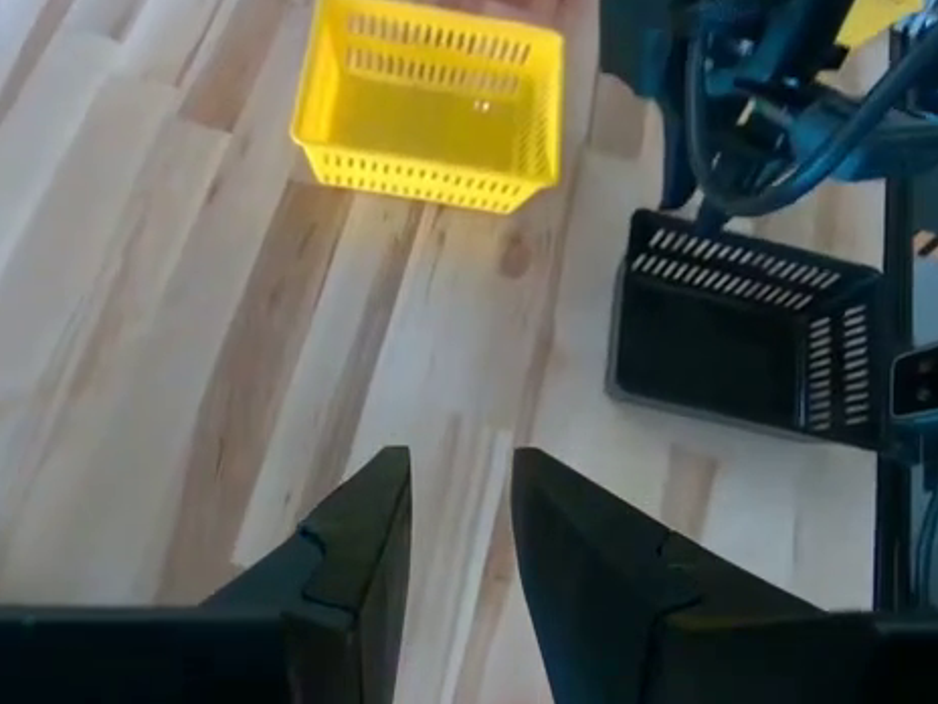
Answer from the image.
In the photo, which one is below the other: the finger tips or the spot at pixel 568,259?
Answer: the finger tips
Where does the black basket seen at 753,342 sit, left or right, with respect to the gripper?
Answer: right
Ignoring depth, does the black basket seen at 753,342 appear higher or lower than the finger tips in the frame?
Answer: higher
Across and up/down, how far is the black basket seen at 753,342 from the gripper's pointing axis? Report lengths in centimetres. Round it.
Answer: right by 21cm, down by 7cm
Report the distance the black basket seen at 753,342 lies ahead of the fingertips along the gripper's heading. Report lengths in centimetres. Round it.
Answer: approx. 31cm
